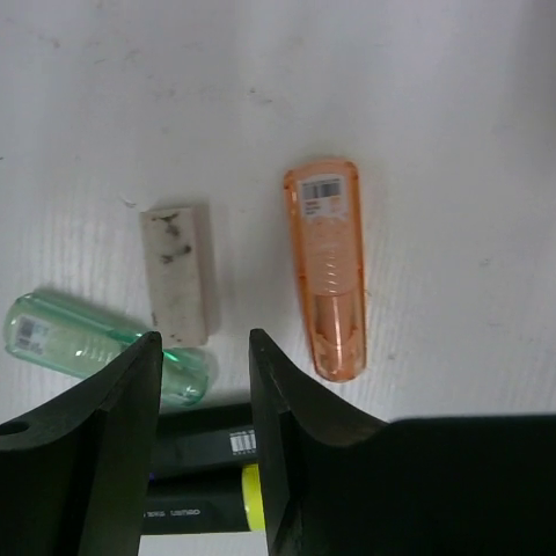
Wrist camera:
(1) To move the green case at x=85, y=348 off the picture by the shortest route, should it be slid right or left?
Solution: left
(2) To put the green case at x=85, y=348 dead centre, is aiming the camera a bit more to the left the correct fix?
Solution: yes
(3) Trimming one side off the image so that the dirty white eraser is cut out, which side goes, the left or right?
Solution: left
